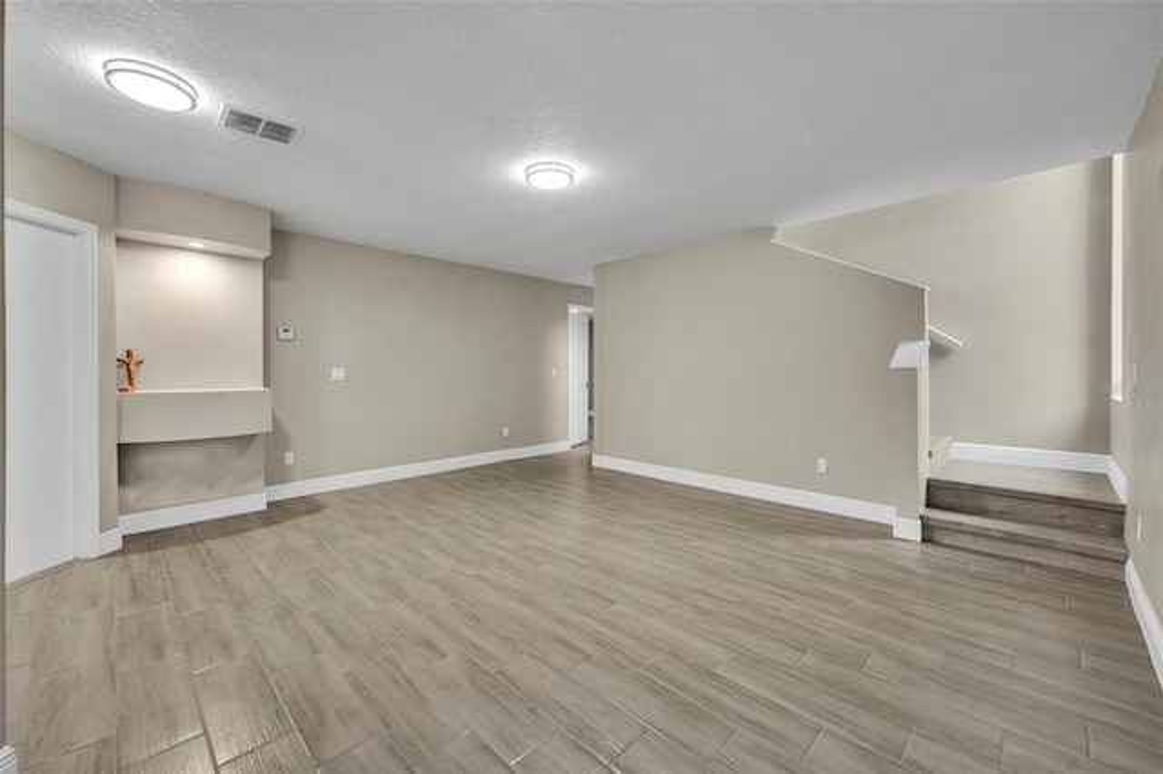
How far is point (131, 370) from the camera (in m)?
3.588
